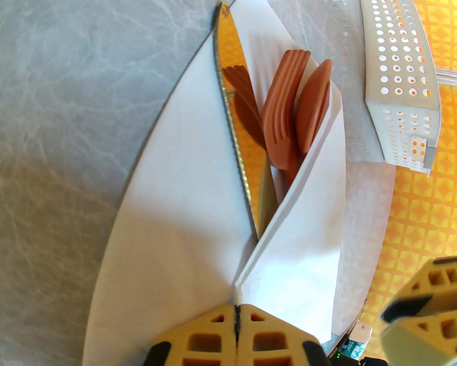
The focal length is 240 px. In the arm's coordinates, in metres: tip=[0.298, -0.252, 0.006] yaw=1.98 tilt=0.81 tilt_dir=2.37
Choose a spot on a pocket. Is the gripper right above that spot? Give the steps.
Pocket: pixel (178, 214)
Going straight down, the gripper lands at: (217, 302)
Error right in the picture ≈ -0.018 m
Error up in the picture ≈ 0.043 m
Picture right, in the arm's axes = (cos(yaw), sin(yaw)) = (cos(1.98), sin(1.98)) = (-0.398, 0.917)
Picture up, in the arm's axes = (-sin(yaw), cos(yaw)) = (-0.917, -0.398)
Move = error right × picture right + error up × picture up = -0.018 × (-0.398, 0.917) + 0.043 × (-0.917, -0.398) = (-0.032, -0.034) m
Target = tip + move = (0.298, -0.252) + (-0.032, -0.034) = (0.266, -0.286) m
Distance to move = √((-0.032)² + (-0.034)²) = 0.047 m
Lined up (within 0.02 m)? 0.047 ≥ 0.02, so no
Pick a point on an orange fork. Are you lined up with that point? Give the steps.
Orange fork: pixel (281, 118)
Going straight down, the gripper lands at: (217, 302)
Error right in the picture ≈ 0.022 m
Error up in the picture ≈ 0.073 m
Picture right, in the arm's axes = (cos(yaw), sin(yaw)) = (cos(1.98), sin(1.98)) = (-0.398, 0.917)
Picture up, in the arm's axes = (-sin(yaw), cos(yaw)) = (-0.917, -0.398)
Move = error right × picture right + error up × picture up = 0.022 × (-0.398, 0.917) + 0.073 × (-0.917, -0.398) = (-0.076, -0.009) m
Target = tip + move = (0.298, -0.252) + (-0.076, -0.009) = (0.222, -0.261) m
Distance to move = √((-0.076)² + (-0.009)²) = 0.077 m
Lined up (within 0.02 m)? 0.077 ≥ 0.02, so no
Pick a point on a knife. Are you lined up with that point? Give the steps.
Knife: pixel (232, 107)
Going straight down, the gripper lands at: (217, 302)
Error right in the picture ≈ 0.000 m
Error up in the picture ≈ 0.075 m
Picture right, in the arm's axes = (cos(yaw), sin(yaw)) = (cos(1.98), sin(1.98)) = (-0.398, 0.917)
Picture up, in the arm's axes = (-sin(yaw), cos(yaw)) = (-0.917, -0.398)
Move = error right × picture right + error up × picture up = 0.000 × (-0.398, 0.917) + 0.075 × (-0.917, -0.398) = (-0.069, -0.030) m
Target = tip + move = (0.298, -0.252) + (-0.069, -0.030) = (0.229, -0.282) m
Distance to move = √((-0.069)² + (-0.030)²) = 0.075 m
Lined up (within 0.02 m)? 0.075 ≥ 0.02, so no
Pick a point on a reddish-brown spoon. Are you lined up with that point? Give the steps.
Reddish-brown spoon: pixel (314, 104)
Going straight down, the gripper lands at: (217, 302)
Error right in the picture ≈ 0.029 m
Error up in the picture ≈ 0.080 m
Picture right, in the arm's axes = (cos(yaw), sin(yaw)) = (cos(1.98), sin(1.98)) = (-0.398, 0.917)
Picture up, in the arm's axes = (-sin(yaw), cos(yaw)) = (-0.917, -0.398)
Move = error right × picture right + error up × picture up = 0.029 × (-0.398, 0.917) + 0.080 × (-0.917, -0.398) = (-0.085, -0.005) m
Target = tip + move = (0.298, -0.252) + (-0.085, -0.005) = (0.213, -0.257) m
Distance to move = √((-0.085)² + (-0.005)²) = 0.085 m
Lined up (within 0.02 m)? 0.085 ≥ 0.02, so no
